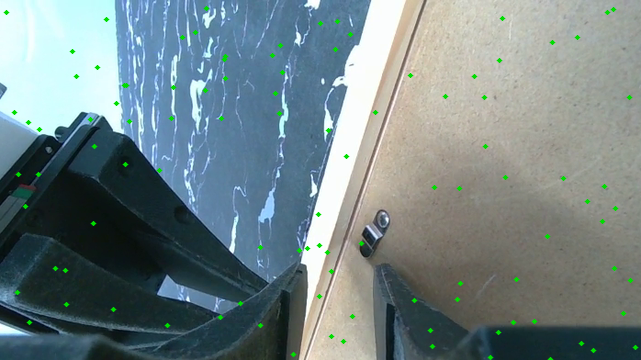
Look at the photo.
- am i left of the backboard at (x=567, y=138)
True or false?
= true
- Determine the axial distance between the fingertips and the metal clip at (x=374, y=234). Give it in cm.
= 1.3
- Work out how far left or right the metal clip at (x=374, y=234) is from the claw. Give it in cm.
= right: 1.4
